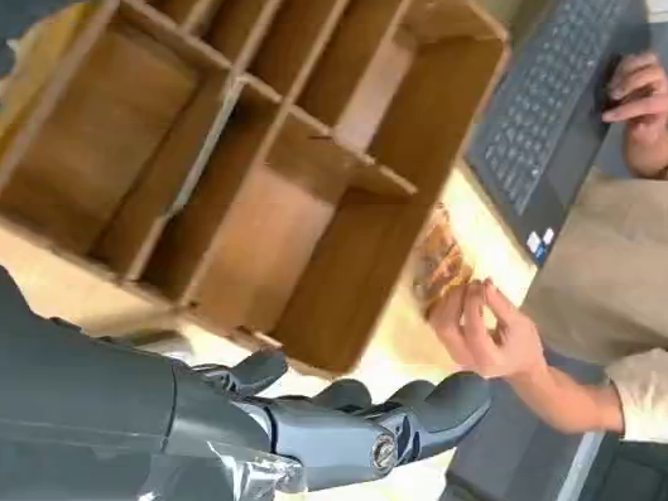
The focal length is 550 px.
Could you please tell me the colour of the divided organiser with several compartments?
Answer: Brown
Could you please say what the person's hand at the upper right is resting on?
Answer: The person's hand at the upper right is resting on the laptop.
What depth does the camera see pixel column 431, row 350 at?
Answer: The range from the camera to pixel column 431, row 350 is 585 mm.
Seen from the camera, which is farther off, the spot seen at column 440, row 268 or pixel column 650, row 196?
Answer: Comparing the spot seen at column 440, row 268 with pixel column 650, row 196, the object at greater depth is pixel column 650, row 196.
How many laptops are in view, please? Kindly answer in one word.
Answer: One
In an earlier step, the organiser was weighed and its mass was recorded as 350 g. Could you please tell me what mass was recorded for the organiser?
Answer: The recorded mass of the organiser was 350 g.
